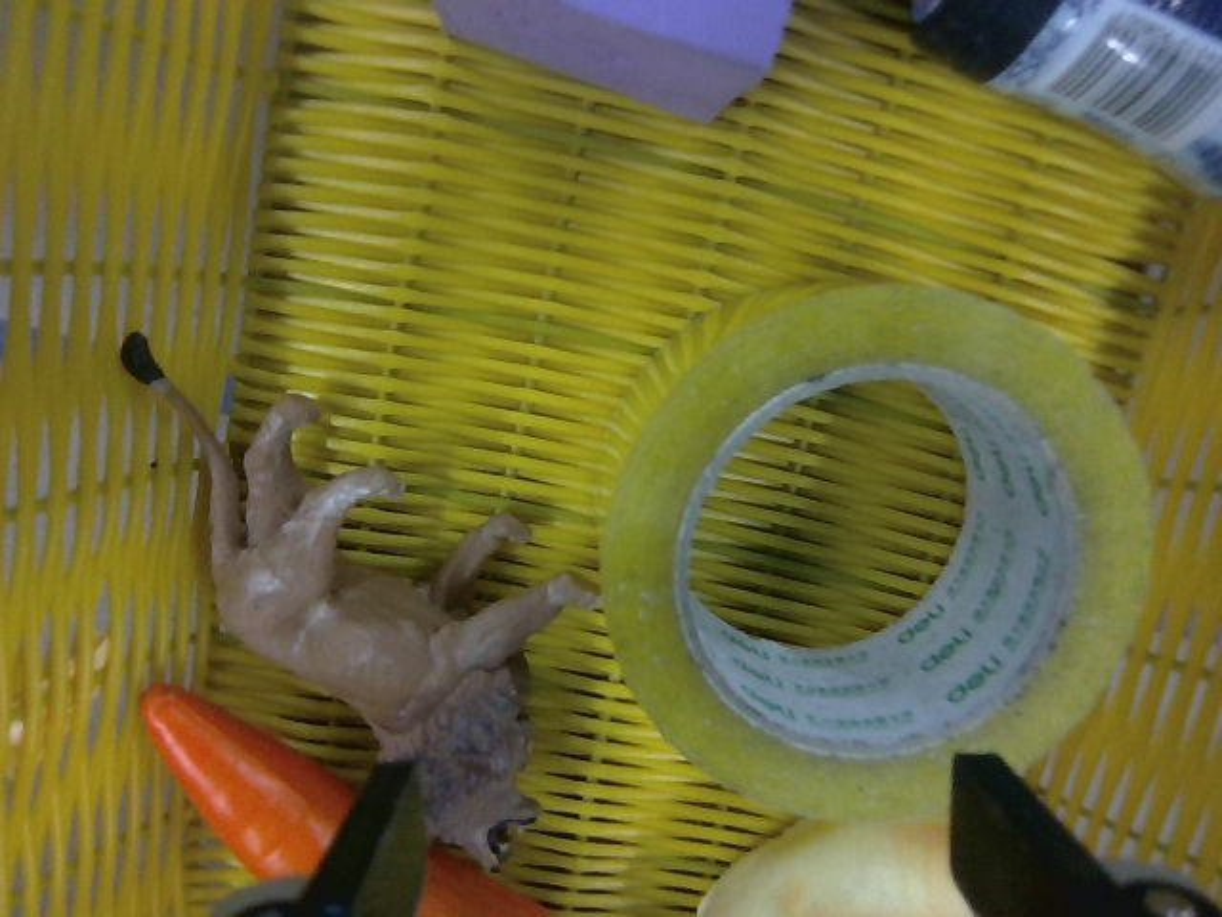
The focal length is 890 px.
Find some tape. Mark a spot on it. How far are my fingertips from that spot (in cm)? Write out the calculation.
Where the fingertips would meet: pixel (680, 780), depth: about 16.0 cm
Tape: pixel (850, 730), depth: about 19.0 cm
Forward = object depth - fingertip depth = 19.0 - 16.0 = 3.0 cm
Right of the fingertips: about 3.9 cm
Down from the fingertips: about 0.0 cm
Distance = sqrt(forward^2 + right^2 + down^2) = sqrt(3.0^2 + 3.9^2 + 0.0^2) = 4.9 cm
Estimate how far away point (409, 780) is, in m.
0.140
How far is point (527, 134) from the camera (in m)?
0.198
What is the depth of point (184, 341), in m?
0.190
